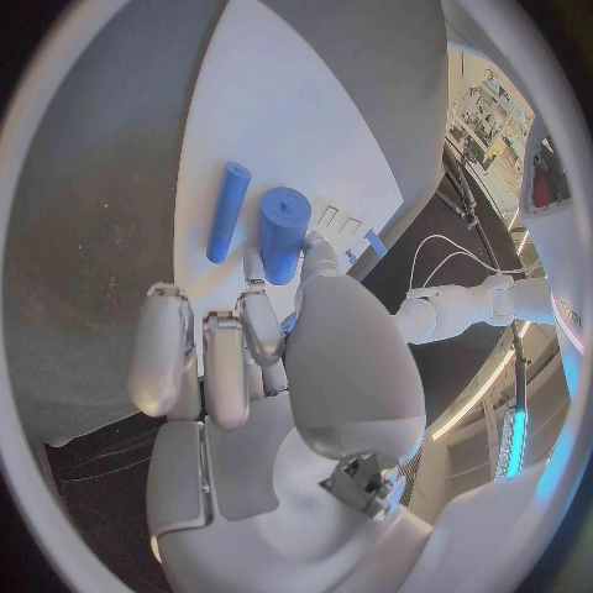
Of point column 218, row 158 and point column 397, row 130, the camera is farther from point column 397, row 130.
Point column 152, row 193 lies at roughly 6.2 centimetres from the camera.
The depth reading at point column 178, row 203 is 7.3 centimetres.
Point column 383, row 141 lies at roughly 12.7 centimetres from the camera.
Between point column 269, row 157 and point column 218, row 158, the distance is 3.1 centimetres.
